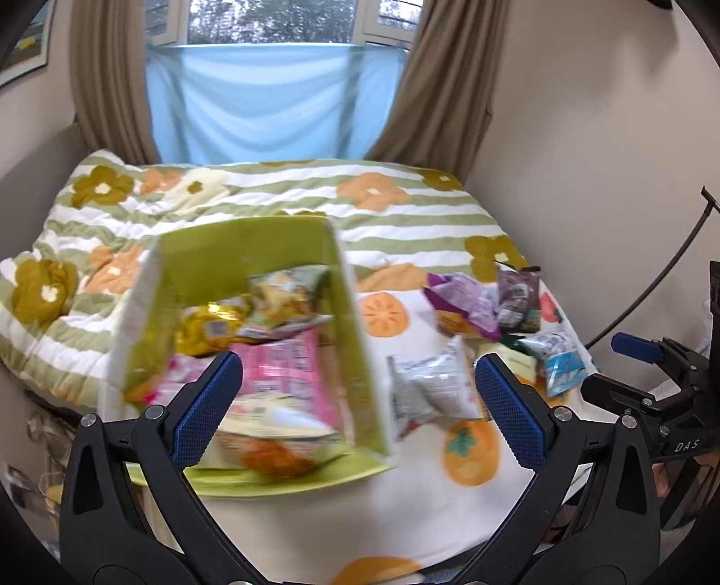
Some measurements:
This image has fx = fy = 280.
- What's the camera's distance to point (x=258, y=76)?
- Approximately 102.1cm
- What's the camera's distance to point (x=253, y=74)?
- Approximately 100.3cm
- What's the camera's distance to point (x=566, y=111)?
- Approximately 69.5cm
- What's the camera's distance to point (x=528, y=303)?
- Approximately 39.0cm
- What's the camera's distance to point (x=141, y=218)?
- Approximately 74.3cm
- What's the camera's distance to point (x=198, y=188)?
- Approximately 87.0cm
- I want to know how far point (x=407, y=295) is from the camera.
- Approximately 45.0cm
